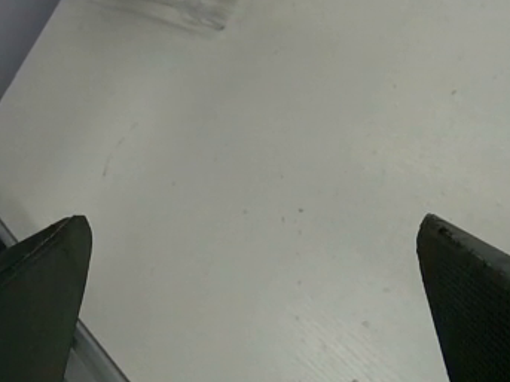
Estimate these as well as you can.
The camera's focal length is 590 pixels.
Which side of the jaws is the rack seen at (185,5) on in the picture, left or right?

left

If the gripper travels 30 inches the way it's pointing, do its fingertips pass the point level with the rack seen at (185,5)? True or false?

true

